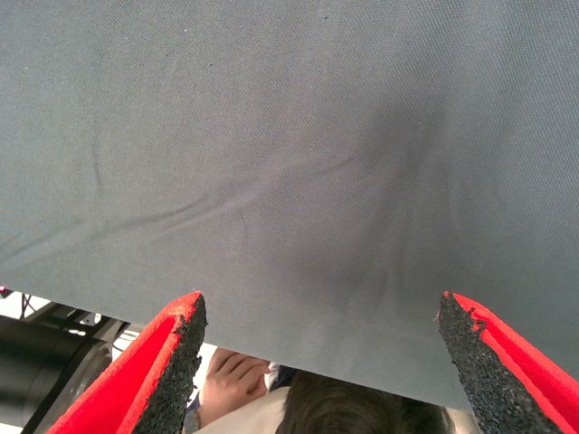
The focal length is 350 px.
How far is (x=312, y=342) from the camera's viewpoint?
0.215 m

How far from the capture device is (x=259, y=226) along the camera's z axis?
7.19 inches

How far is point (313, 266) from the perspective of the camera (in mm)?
192

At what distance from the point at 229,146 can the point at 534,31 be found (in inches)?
5.40

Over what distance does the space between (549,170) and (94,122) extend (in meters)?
0.217

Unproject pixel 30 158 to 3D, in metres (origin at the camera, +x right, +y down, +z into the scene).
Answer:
(-0.130, -0.032, 0.171)

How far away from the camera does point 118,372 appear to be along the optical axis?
6.6cm

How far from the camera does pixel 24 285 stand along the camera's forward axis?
204 millimetres

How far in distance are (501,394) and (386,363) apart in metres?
0.159

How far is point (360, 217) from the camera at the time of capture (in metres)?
0.178

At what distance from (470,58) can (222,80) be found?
0.107 meters

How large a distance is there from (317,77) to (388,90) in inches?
1.25

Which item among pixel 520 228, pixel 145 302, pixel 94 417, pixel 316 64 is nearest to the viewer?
pixel 94 417

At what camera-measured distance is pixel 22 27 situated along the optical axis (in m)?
0.147

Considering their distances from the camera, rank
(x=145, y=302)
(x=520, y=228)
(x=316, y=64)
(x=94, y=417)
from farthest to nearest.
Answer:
(x=145, y=302), (x=520, y=228), (x=316, y=64), (x=94, y=417)

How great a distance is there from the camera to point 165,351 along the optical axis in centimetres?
7.2

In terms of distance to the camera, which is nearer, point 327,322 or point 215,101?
point 215,101

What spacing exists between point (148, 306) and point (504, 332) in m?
0.189

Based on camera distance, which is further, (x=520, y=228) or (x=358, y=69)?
(x=520, y=228)

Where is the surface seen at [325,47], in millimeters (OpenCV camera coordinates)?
(14, -74, 146)

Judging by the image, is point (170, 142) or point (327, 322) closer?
point (170, 142)

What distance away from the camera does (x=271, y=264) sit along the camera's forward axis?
0.192 meters

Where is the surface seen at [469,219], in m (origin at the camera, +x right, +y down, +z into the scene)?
(0.090, -0.002, 0.176)
